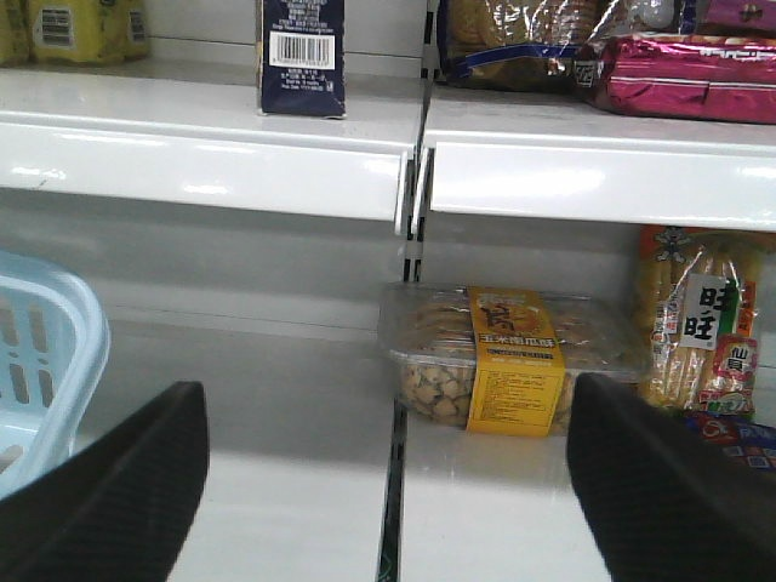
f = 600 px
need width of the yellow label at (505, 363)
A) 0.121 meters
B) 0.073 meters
B)
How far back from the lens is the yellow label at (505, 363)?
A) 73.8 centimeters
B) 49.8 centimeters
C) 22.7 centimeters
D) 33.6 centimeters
B)
